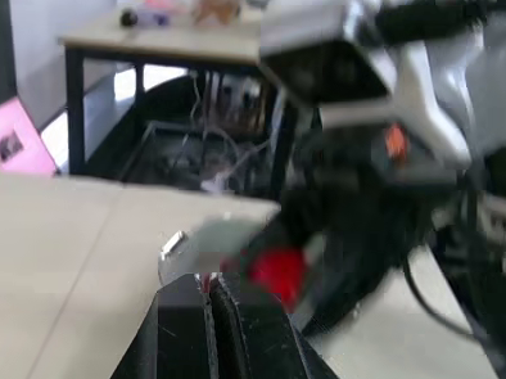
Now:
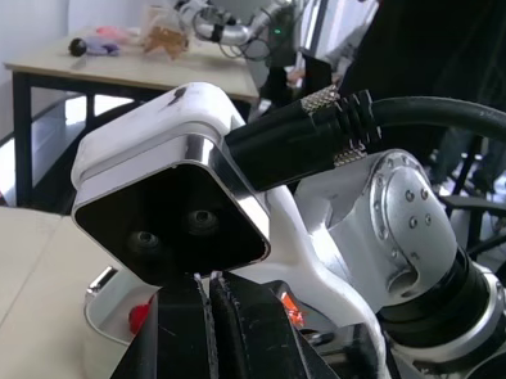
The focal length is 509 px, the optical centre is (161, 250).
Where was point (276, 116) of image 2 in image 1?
moved
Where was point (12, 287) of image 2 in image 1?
[79, 254]
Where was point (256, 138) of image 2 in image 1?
moved
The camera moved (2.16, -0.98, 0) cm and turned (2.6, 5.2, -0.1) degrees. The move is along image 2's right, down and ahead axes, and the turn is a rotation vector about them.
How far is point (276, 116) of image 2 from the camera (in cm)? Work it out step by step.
In image 1: it moved, so can't triangulate
Depth ~ 11.2 cm
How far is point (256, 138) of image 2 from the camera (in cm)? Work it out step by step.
In image 1: it moved, so can't triangulate
Depth ~ 11.2 cm
